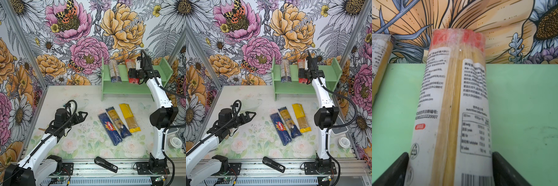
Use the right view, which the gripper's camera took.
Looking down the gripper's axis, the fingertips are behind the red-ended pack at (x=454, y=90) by 3 centimetres.
